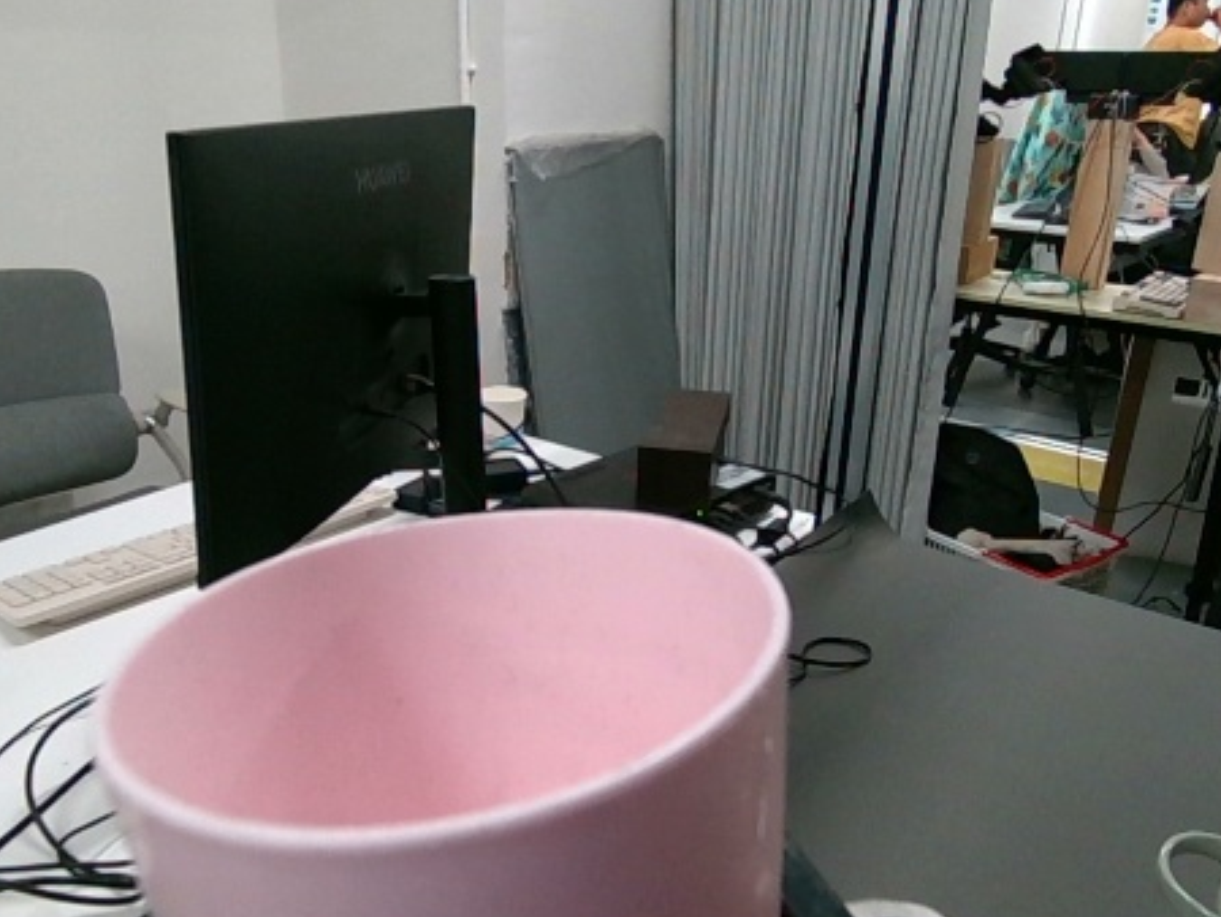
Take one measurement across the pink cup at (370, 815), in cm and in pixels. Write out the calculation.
Actual size ≈ 5.9 cm
Edges: (123, 815), (782, 815)
Size in pixels = 782 − 123 = 659 px
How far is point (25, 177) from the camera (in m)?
2.115
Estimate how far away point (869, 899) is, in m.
0.675
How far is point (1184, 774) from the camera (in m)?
0.798
